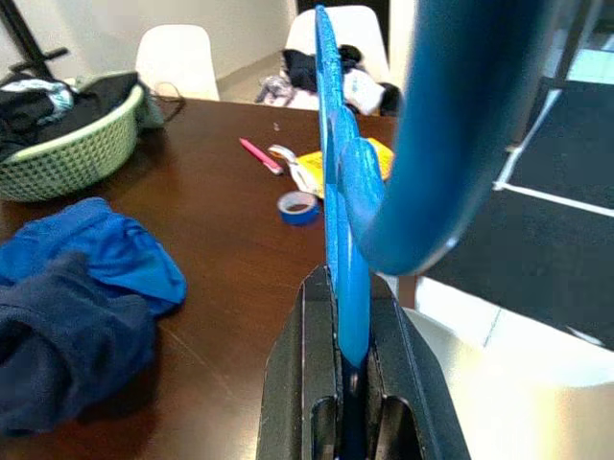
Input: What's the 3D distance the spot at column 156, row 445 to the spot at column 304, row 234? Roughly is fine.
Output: Roughly 239 mm
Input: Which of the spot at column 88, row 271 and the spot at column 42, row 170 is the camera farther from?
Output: The spot at column 42, row 170
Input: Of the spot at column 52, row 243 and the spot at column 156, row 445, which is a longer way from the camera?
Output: The spot at column 52, row 243
